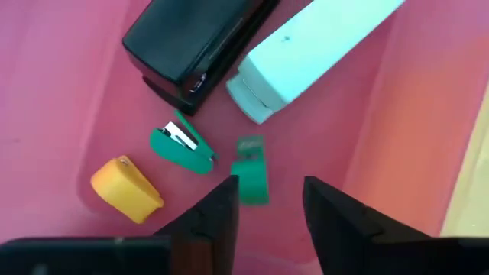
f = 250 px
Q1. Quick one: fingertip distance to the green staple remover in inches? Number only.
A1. 0.7

